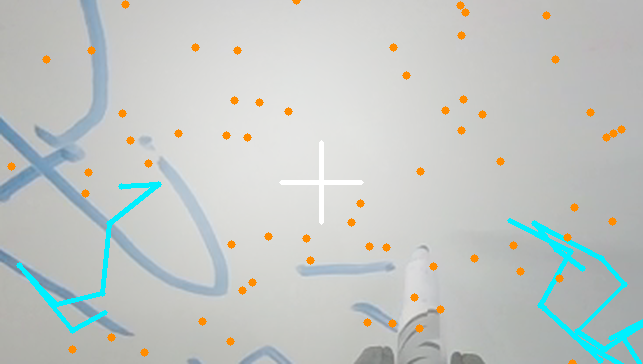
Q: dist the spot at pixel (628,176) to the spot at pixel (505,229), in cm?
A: 3.8 centimeters or so.
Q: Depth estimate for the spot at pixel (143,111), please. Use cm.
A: Maybe 19.0 centimeters.
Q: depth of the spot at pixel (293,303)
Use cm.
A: Approximately 21.8 centimeters.
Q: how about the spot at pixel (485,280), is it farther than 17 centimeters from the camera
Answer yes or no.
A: Yes.
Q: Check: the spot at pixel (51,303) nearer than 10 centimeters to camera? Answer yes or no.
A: No.
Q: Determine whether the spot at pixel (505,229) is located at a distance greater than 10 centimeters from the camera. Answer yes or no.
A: Yes.
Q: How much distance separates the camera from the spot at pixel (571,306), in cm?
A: About 22.5 centimeters from the camera.
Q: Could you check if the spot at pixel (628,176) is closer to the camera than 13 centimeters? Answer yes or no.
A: No.
